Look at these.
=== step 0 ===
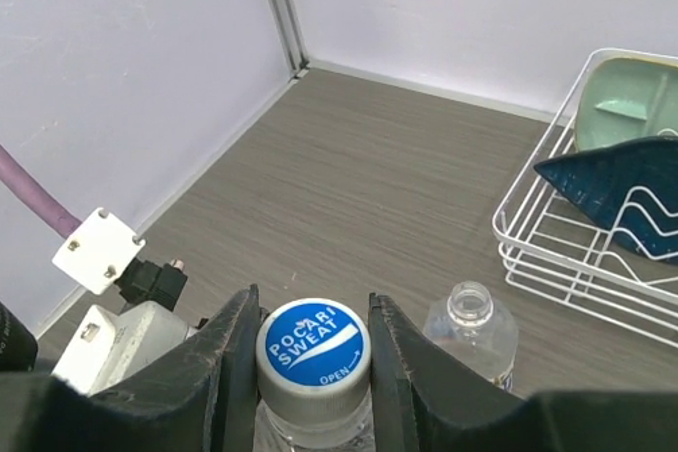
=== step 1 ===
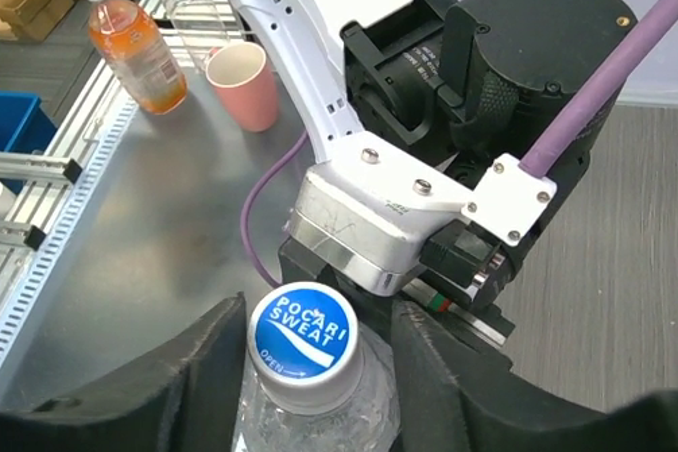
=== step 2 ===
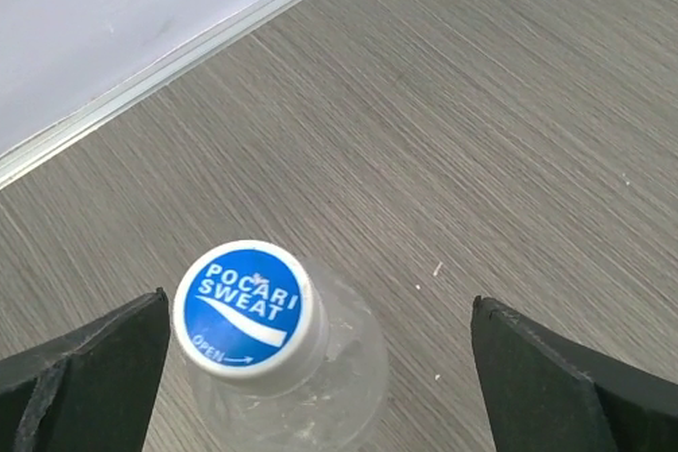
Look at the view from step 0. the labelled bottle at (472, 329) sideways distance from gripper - right: 102 mm
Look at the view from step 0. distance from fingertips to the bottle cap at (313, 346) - 22 mm
